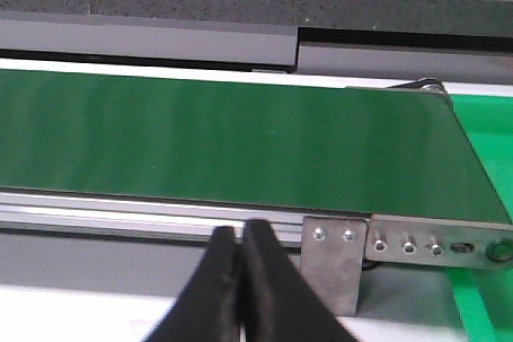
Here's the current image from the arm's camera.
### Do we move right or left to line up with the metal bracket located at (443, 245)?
right

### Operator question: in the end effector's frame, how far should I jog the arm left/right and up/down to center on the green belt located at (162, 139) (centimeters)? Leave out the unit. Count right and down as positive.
-4.9, 6.6

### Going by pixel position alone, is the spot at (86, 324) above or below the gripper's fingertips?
below

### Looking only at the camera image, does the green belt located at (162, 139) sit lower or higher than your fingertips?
higher

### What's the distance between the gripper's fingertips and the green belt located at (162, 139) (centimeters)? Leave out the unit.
23.9

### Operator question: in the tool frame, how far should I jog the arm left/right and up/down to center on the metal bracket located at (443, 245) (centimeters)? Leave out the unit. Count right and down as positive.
10.2, 9.0

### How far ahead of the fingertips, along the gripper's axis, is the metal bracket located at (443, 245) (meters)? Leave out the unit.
0.140

